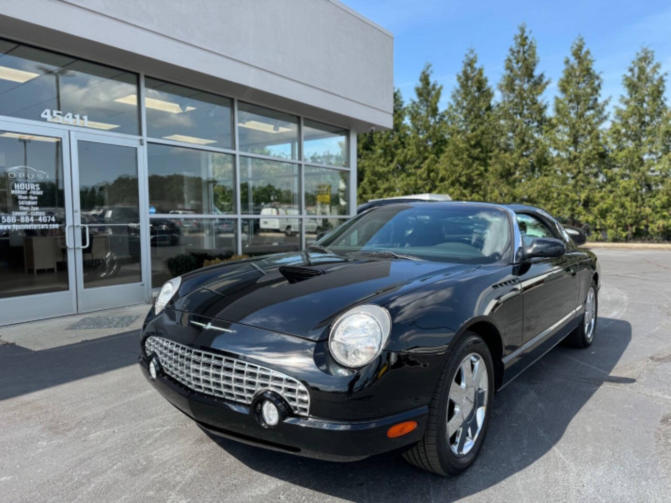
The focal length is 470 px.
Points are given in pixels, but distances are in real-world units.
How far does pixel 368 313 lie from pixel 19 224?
5.75 meters

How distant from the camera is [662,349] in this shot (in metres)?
4.96

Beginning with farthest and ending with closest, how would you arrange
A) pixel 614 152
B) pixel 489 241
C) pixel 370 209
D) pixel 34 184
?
pixel 614 152, pixel 34 184, pixel 370 209, pixel 489 241

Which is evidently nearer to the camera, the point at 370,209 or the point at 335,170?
the point at 370,209

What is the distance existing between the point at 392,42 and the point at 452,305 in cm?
1097

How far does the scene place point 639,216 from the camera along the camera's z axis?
2069 cm

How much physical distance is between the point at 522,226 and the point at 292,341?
2.55 m

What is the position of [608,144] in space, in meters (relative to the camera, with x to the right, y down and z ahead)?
(12.43, -4.88, 21.53)

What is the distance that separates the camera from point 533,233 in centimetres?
427

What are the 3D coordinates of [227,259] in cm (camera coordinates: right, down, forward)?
(-197, 14, 862)

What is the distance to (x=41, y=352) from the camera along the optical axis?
4777mm

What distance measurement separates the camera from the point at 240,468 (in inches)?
101

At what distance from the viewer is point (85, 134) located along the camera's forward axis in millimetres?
6648

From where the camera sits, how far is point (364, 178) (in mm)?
24750

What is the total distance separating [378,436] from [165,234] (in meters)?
6.53

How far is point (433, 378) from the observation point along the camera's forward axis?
2.23m

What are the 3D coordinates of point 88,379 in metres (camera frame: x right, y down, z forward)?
(-2.11, 1.09, 4.03)

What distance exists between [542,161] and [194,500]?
23243 mm

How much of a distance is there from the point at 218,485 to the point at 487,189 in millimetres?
21676

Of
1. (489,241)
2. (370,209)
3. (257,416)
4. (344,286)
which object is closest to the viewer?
(257,416)

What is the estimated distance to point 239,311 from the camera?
2432 mm

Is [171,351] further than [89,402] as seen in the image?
No

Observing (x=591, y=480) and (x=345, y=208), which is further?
(x=345, y=208)
